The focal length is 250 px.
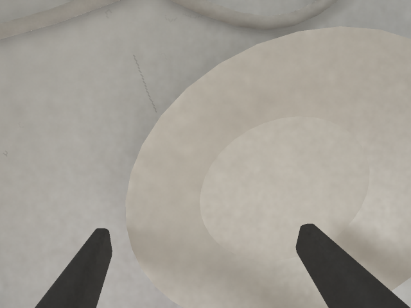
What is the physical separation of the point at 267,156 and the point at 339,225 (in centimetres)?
5.6

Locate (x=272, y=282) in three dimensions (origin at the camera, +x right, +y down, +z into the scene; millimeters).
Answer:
(34, 68, 133)

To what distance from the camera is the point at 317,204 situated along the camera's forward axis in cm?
12.2

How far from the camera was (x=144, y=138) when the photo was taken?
0.335ft

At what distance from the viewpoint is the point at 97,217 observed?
0.377ft

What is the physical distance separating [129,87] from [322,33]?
0.067 metres

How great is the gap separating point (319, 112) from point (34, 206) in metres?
0.132

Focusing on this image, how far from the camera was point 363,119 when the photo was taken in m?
0.103

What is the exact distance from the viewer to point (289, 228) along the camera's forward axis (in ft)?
0.415

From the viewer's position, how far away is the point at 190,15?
0.283 feet

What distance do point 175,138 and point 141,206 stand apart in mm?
31

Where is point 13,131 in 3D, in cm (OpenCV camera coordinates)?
(-7.9, -0.9, 9.4)

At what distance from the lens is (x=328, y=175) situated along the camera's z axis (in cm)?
11.6

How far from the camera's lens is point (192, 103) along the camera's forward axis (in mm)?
80

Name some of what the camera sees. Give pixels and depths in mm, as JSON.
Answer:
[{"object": "plate", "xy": [294, 164], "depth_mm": 112}]
